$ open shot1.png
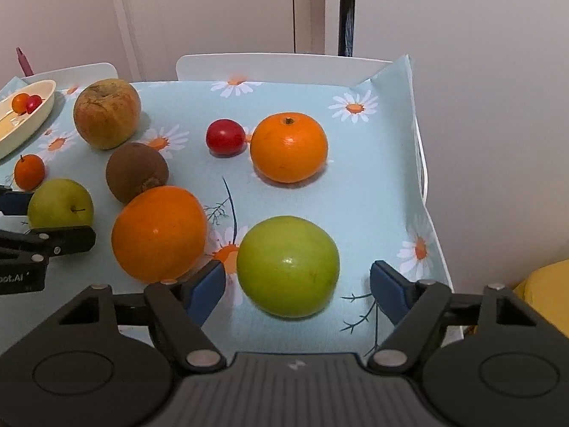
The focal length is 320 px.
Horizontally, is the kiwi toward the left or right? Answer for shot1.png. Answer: Left
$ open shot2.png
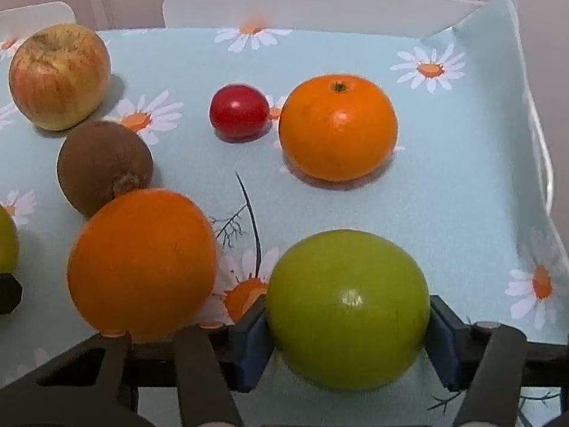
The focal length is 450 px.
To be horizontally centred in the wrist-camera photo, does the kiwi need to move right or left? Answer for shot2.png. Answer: Right
